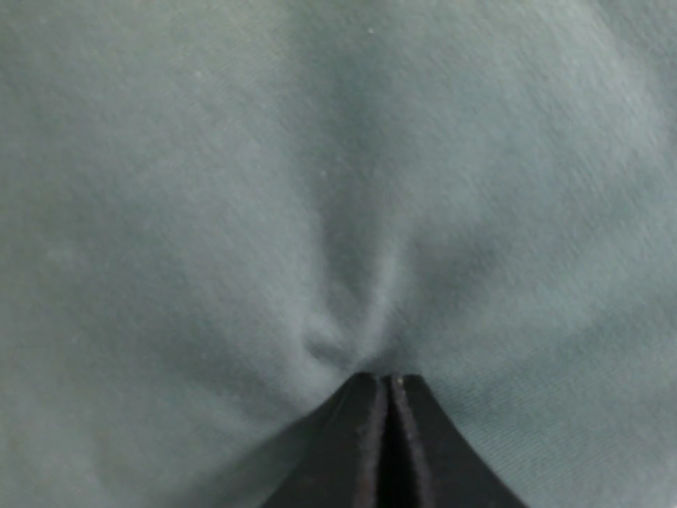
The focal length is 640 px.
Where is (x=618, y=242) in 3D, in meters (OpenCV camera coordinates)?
(0.047, -0.002, 0.104)

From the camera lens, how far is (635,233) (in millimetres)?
104

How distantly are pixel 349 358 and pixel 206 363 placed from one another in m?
0.024

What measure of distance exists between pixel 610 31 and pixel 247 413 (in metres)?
0.086

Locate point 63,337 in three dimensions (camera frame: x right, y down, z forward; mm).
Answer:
(-45, 14, 107)

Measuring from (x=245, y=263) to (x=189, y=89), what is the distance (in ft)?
0.093

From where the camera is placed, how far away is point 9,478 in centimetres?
11.2

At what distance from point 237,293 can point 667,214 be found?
0.072m

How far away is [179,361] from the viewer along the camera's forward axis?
10.6 cm

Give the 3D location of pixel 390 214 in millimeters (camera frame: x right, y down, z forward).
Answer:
(8, -6, 102)

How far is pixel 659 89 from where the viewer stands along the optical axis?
0.100 meters

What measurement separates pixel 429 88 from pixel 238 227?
0.037 m

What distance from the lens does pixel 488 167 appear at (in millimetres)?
101

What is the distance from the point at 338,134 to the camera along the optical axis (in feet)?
0.334

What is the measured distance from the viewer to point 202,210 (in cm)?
10.2

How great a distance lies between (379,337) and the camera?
108mm

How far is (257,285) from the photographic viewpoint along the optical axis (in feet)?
0.338

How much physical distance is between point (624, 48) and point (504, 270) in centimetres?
4.0
